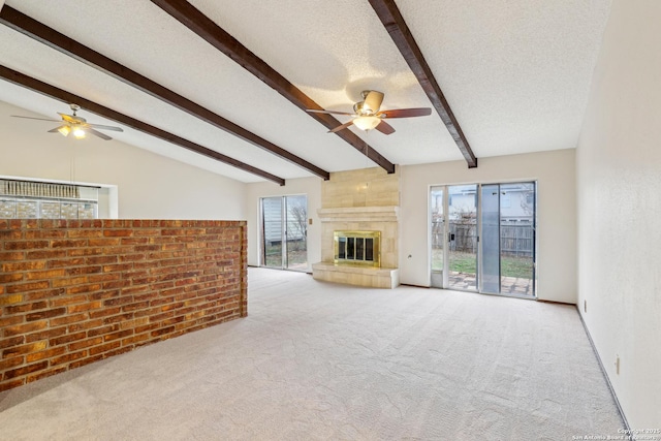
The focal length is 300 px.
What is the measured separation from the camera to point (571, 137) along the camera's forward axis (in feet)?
13.8

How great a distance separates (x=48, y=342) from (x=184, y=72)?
304 cm

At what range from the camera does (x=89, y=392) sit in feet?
7.36

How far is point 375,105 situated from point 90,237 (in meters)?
3.11

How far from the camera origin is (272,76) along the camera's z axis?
3.25m

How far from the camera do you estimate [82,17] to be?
2.81 meters

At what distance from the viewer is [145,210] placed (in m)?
6.75

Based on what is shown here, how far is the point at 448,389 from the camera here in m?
2.28

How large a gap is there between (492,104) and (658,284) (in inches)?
110

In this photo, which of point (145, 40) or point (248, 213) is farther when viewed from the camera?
point (248, 213)

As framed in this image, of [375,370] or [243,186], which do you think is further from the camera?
[243,186]

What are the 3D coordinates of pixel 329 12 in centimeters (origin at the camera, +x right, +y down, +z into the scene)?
(0, -171, 245)

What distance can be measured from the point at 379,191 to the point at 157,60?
14.3 feet

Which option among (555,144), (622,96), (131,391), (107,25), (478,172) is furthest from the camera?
(478,172)

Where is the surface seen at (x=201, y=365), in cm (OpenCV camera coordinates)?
(-116, 130, 267)

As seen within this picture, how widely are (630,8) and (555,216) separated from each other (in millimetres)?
3669

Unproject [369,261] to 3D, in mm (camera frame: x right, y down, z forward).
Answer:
(830, 886, 6367)

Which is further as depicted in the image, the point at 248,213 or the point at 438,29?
the point at 248,213

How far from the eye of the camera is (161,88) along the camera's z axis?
3877 mm

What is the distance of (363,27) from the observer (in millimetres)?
2549

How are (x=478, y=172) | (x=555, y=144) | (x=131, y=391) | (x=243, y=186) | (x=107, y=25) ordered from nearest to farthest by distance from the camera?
1. (x=131, y=391)
2. (x=107, y=25)
3. (x=555, y=144)
4. (x=478, y=172)
5. (x=243, y=186)

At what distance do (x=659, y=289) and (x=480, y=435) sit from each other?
123cm

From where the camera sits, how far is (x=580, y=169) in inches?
154
